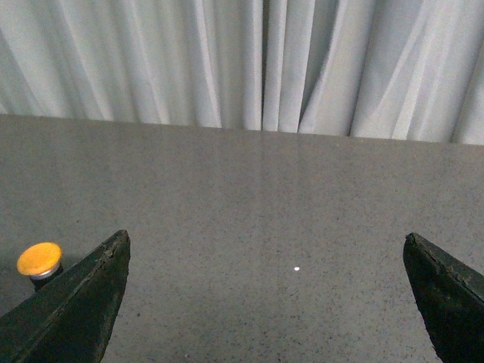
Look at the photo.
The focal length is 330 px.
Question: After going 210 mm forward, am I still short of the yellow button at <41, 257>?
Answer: No

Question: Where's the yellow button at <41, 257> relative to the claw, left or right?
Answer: Left, as far as I can tell.

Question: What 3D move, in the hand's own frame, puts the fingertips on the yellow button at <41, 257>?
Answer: It's 198 mm left, 161 mm down and 152 mm forward.

